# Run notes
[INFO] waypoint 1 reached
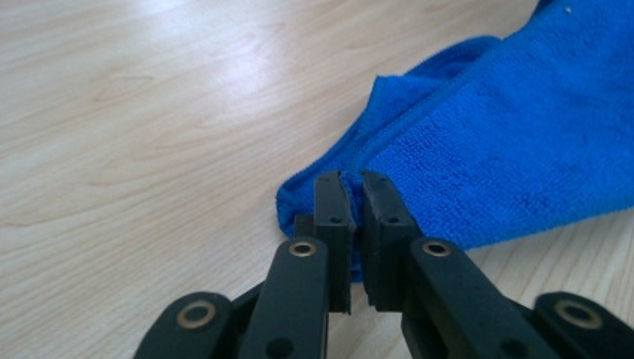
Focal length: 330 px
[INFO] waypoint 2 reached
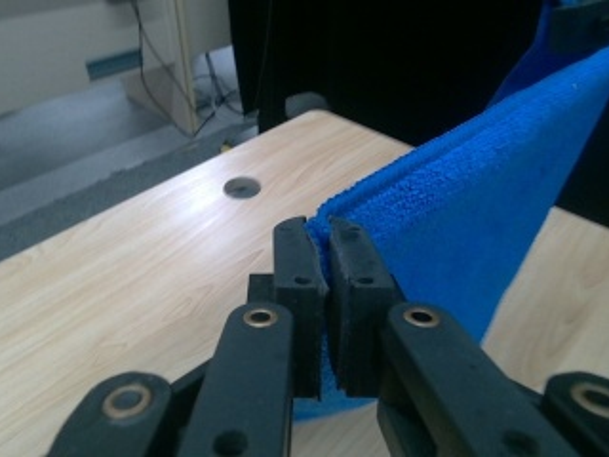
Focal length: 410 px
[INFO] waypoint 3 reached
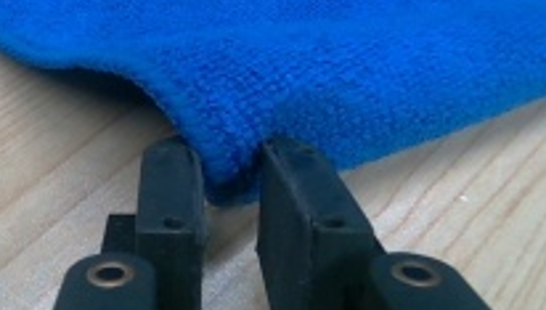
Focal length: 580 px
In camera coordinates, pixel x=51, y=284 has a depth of 4 in.
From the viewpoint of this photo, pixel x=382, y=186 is 5 in away.
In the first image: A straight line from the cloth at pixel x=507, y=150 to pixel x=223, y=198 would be 5 in long.
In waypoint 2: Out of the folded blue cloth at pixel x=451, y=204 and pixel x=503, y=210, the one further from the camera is pixel x=503, y=210.
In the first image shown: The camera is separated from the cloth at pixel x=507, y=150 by 5 in.
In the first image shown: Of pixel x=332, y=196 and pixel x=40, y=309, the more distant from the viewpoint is pixel x=40, y=309.
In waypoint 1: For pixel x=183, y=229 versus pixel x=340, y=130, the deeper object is pixel x=340, y=130.
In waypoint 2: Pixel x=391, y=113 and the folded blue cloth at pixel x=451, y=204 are 57 in apart.
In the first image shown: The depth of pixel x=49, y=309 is 4 in.
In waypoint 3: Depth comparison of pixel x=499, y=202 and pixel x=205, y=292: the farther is pixel x=499, y=202.
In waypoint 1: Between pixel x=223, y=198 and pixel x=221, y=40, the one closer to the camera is pixel x=223, y=198.
